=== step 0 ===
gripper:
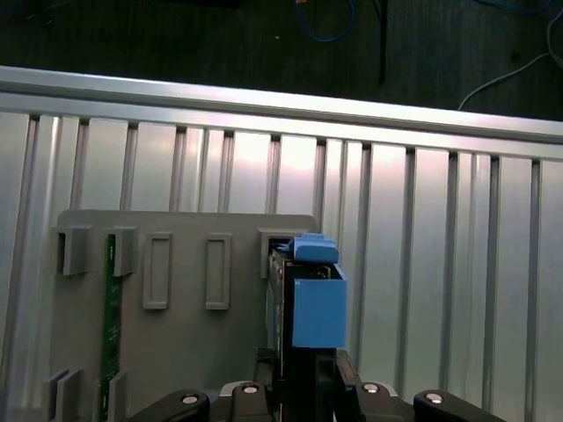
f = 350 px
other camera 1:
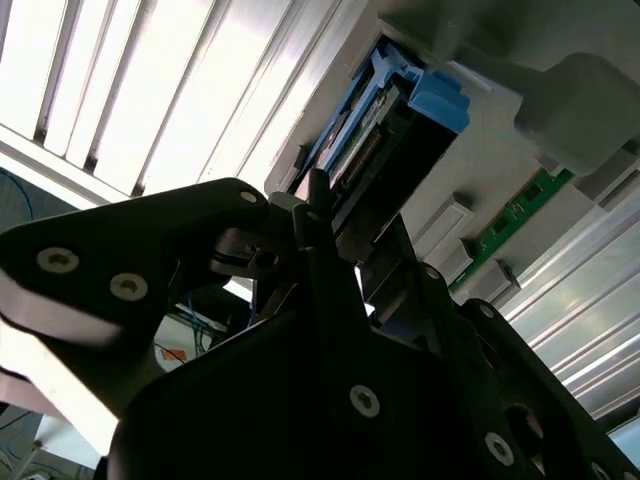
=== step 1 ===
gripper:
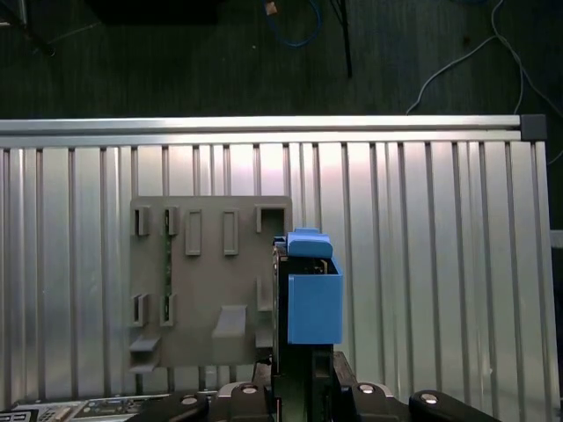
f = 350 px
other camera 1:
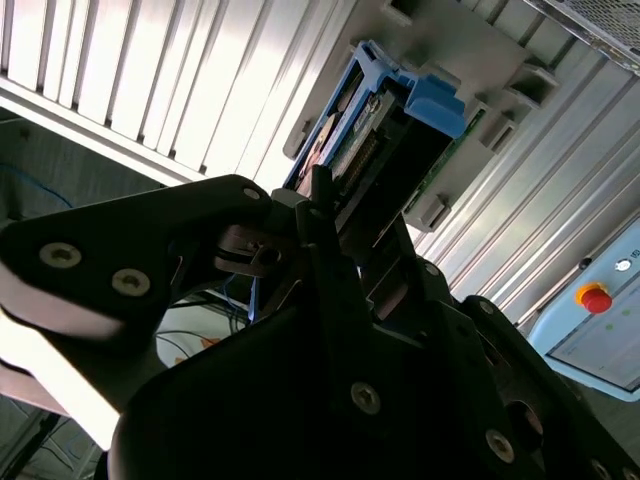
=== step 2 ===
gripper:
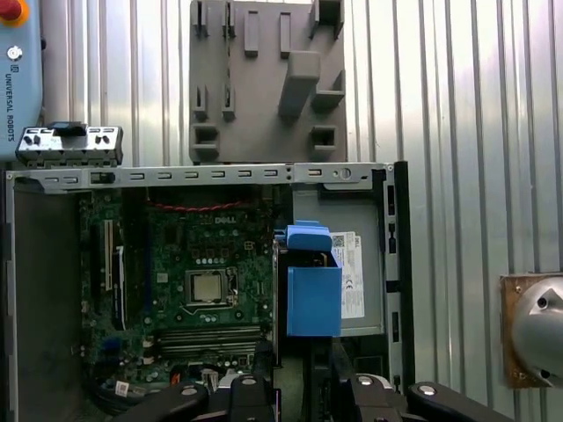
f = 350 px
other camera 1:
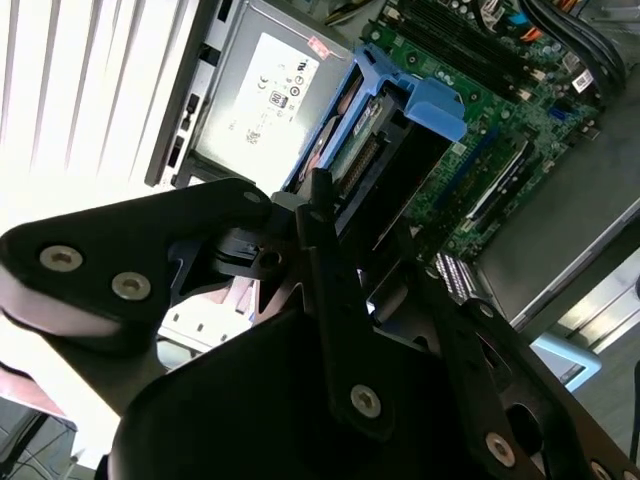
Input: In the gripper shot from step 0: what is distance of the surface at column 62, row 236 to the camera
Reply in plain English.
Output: Its depth is about 25.0 cm.
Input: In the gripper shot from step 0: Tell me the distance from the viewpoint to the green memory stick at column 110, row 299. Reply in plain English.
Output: Its depth is about 25.0 cm.
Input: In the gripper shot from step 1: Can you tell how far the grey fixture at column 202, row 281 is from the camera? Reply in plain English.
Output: Depth: 44.0 cm.
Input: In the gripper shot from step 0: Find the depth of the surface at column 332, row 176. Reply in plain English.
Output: I'd say 29.7 cm.
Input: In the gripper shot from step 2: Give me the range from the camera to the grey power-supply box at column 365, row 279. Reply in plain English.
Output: Somewhere near 31.3 cm.
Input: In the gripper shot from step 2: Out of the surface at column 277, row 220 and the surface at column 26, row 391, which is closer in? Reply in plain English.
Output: The surface at column 26, row 391 is closer.
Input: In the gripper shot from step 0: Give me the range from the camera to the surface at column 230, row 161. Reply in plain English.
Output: Its depth is about 29.0 cm.
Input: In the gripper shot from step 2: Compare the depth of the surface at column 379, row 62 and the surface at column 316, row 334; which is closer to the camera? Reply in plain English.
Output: The surface at column 316, row 334, I think.
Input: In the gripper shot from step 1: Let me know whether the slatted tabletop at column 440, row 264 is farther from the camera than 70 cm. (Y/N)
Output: N
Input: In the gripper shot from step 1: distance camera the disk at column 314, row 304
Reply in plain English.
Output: It's 11.8 cm away.
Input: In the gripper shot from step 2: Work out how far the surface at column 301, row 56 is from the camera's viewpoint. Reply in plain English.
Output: Approximately 32.6 cm.
